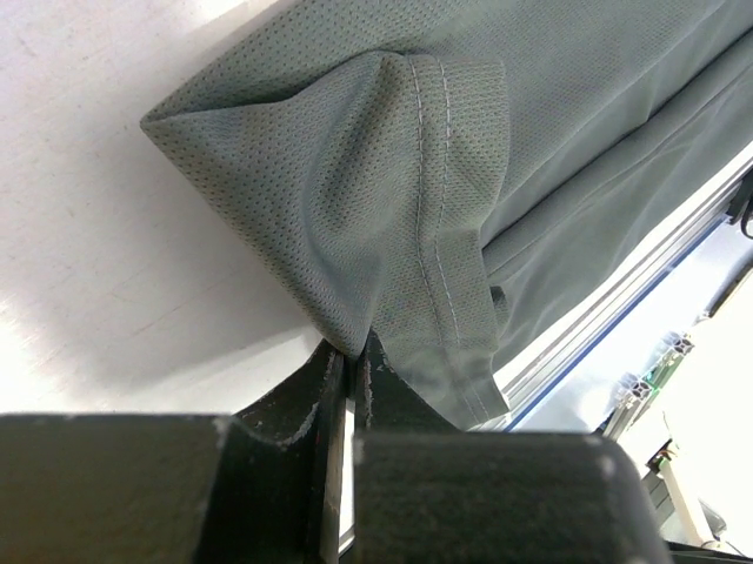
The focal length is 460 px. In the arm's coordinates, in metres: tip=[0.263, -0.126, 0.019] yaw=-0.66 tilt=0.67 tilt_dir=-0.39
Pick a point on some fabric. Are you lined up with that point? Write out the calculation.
Fabric: pixel (440, 167)
Spot straight below the gripper: (333, 315)
Error right in the image ≈ 0.025 m
Error up in the image ≈ 0.055 m
Image right, in the arm's axes = (cos(yaw), sin(yaw)) = (cos(-0.66), sin(-0.66)) = (0.790, -0.613)
Image up, in the arm's axes = (-sin(yaw), cos(yaw)) = (0.613, 0.790)
Move = error right × image right + error up × image up = 0.025 × (0.790, -0.613) + 0.055 × (0.613, 0.790) = (0.053, 0.028) m
Goal = tip + move = (0.263, -0.126) + (0.053, 0.028) = (0.316, -0.098) m
Length of the move = √(0.053² + 0.028²) = 0.060 m
Lined up (within 0.02 m)? 0.060 ≥ 0.02, so no
